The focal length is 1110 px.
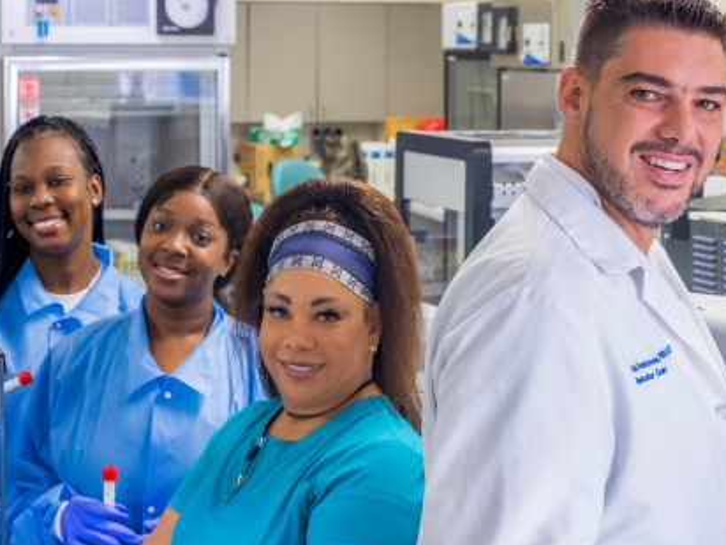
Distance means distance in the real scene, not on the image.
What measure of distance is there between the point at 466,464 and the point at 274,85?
26.9 ft

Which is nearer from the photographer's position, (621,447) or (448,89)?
(621,447)

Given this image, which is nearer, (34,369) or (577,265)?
(577,265)

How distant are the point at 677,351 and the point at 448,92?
4560mm

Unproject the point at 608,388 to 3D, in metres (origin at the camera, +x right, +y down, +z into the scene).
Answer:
(0.23, 0.11, 1.03)

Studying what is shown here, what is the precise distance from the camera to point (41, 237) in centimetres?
235

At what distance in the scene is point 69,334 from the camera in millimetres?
2206

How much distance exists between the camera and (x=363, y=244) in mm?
1410

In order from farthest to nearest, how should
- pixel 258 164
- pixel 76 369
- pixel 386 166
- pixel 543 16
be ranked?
1. pixel 258 164
2. pixel 386 166
3. pixel 543 16
4. pixel 76 369

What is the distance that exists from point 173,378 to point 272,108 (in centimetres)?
719

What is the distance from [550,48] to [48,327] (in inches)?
119

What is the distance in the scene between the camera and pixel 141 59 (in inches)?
144

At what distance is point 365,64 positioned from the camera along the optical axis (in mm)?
9096

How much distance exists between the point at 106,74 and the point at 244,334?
7.95 ft

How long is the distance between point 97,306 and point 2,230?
0.26 meters

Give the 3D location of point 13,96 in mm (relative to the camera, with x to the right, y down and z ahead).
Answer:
(-1089, -549, 3546)

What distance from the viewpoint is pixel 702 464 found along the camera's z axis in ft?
3.62

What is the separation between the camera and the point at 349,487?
49.5 inches

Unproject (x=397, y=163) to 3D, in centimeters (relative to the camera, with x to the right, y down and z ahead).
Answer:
(9, -28, 287)

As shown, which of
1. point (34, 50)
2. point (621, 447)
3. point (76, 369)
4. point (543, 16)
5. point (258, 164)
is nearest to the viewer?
point (621, 447)

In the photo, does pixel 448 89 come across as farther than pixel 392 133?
No

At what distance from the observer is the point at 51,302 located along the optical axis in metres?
2.37

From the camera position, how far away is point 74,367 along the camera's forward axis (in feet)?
6.63
